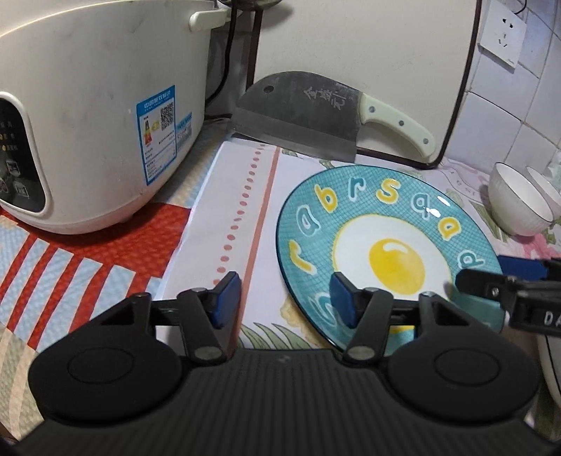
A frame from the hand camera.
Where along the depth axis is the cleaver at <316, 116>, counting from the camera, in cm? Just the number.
28.5
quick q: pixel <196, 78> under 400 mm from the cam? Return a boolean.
True
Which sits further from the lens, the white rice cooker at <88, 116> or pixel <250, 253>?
pixel <250, 253>
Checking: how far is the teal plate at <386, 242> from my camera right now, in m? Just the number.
0.212
